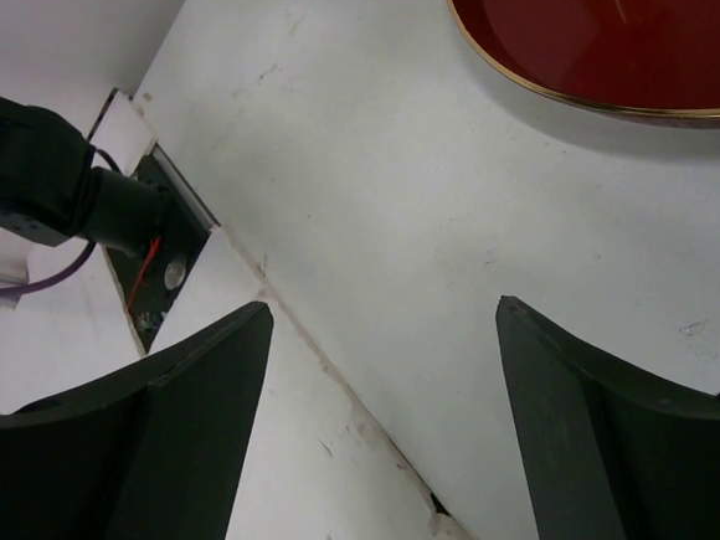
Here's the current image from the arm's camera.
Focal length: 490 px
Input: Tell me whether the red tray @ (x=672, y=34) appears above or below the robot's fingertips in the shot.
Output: above
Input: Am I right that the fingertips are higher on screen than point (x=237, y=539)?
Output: yes
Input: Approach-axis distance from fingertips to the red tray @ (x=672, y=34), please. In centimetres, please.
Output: 10.9
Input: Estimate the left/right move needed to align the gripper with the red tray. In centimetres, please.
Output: 11.6 to the right
